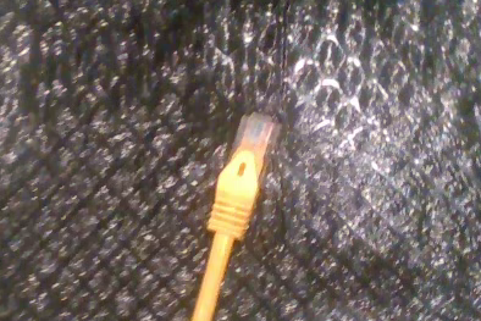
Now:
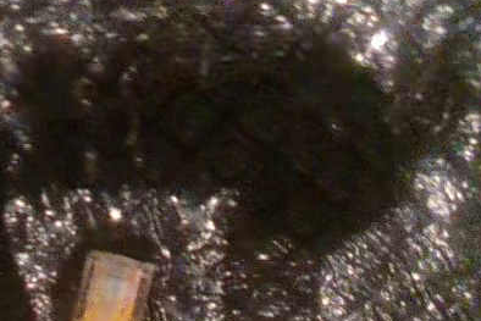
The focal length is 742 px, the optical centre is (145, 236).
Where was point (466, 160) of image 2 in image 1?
[461, 74]
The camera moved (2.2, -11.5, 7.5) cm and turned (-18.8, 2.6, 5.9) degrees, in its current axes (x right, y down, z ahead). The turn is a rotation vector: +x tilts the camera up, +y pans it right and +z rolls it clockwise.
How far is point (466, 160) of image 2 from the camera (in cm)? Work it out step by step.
Match in image 1: (461, 74)
Lens distortion: small
With the camera's turn undone = (461, 74) rotated by (18.8, -2.6, -5.9) degrees = (431, -242)
Shift in y = -242 - 160 = -402 px
Pixels from centre = -242 - 236 = -478 px
Depth = (focal length × move down - pixels from centre × move ahead) / shift = (742 × (-11.5) - (-478) × 7.5) / (-402) = (-8533 - (-3585)) / (-402) = -4948 / (-402) = 12.3 cm
